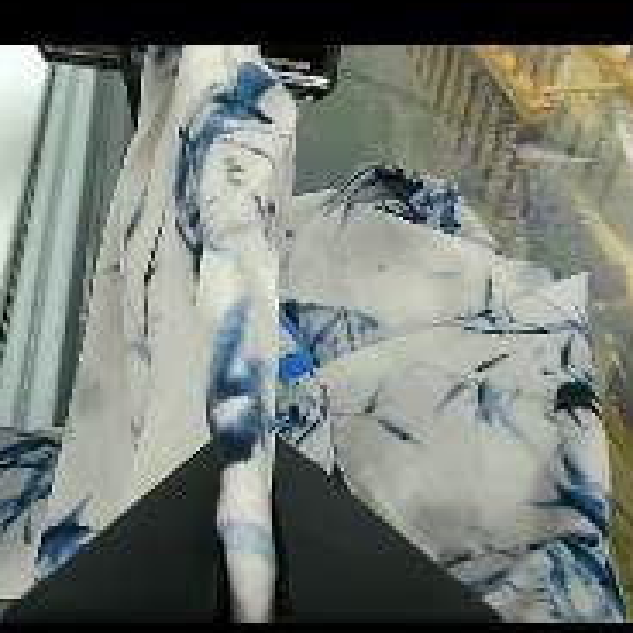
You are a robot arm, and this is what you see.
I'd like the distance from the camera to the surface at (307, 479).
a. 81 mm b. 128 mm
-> b
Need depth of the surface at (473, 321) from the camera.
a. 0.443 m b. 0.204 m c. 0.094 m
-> a
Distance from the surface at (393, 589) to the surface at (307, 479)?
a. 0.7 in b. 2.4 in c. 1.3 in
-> c
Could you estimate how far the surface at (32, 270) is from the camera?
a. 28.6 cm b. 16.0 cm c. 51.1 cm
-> c
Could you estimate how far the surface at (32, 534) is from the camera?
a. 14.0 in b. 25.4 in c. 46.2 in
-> a
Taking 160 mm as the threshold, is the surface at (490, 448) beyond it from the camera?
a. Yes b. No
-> a
